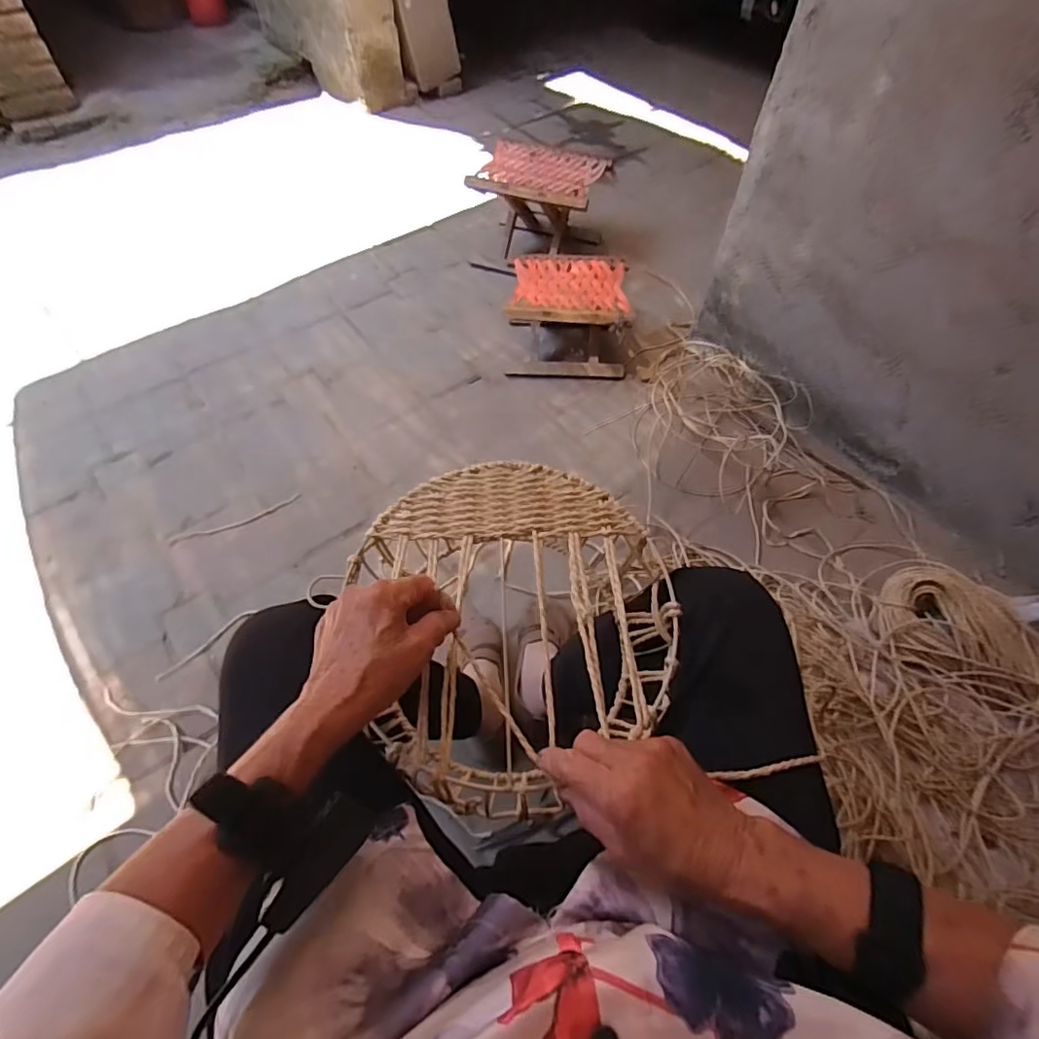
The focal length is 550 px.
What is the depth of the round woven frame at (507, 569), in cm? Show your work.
Edges: (505, 462), (505, 825)
Actual size ≈ 30.7 cm
Apparent size = 825 - 462 = 363 px
Distance from the camera = focal length × actual size / apparent size = 550 × 30.7 / 363 = 46.5 cm
